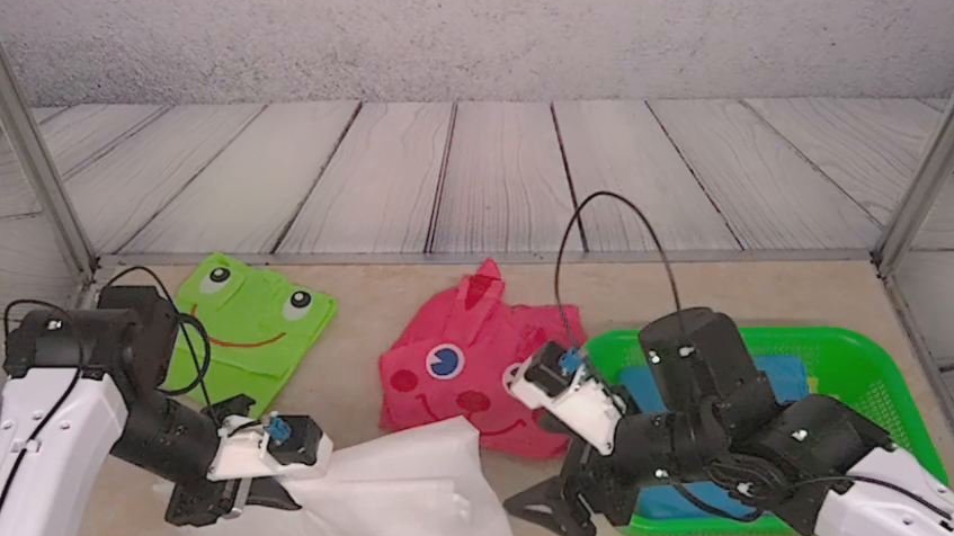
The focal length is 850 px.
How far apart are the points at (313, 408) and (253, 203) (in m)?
0.319
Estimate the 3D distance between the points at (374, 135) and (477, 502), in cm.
57.2
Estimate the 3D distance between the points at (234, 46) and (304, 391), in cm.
43.0
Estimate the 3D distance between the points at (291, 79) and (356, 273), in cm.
29.7
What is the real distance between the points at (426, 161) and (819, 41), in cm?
50.2
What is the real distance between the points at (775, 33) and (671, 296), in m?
0.366
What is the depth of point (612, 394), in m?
0.704
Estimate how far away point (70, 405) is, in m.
0.514
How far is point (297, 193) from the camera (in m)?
1.184
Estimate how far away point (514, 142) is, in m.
1.127
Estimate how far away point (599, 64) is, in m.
1.040
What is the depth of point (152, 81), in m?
1.052
